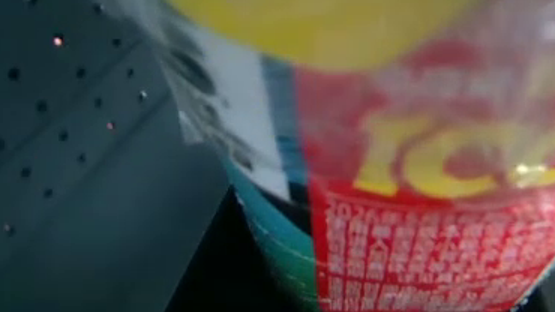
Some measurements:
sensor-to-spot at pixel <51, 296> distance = 11.3 inches.
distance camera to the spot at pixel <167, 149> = 13.0 inches.
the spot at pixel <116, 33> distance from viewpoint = 10.4 inches.
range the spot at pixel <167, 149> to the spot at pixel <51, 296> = 4.1 inches.
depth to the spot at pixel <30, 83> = 9.3 inches.
